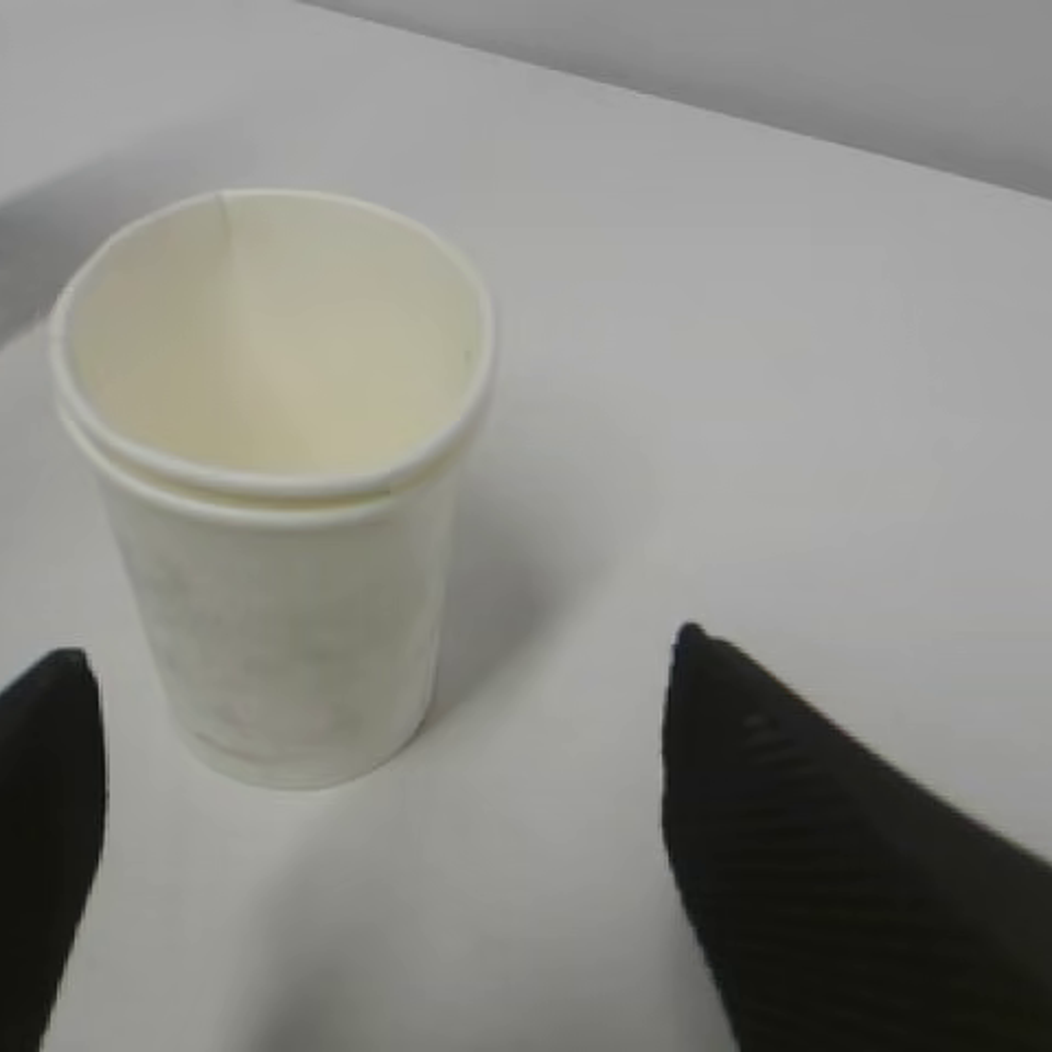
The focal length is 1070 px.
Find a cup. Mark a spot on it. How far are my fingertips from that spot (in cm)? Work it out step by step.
Where the fingertips would meet: at (384, 711), depth ~ 12.1 cm
Cup: at (270, 351), depth ~ 20.2 cm
Ahead = object depth - fingertip depth = 20.2 - 12.1 = 8.1 cm
Right of the fingertips ~ -2.2 cm
Down from the fingertips ~ -5.1 cm
Distance = sqrt(ahead**2 + right**2 + down**2) = sqrt(8.1**2 + (-2.2)**2 + (-5.1)**2) = 9.8 cm
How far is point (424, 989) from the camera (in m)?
0.168
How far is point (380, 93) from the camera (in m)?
0.439
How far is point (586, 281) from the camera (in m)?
0.331
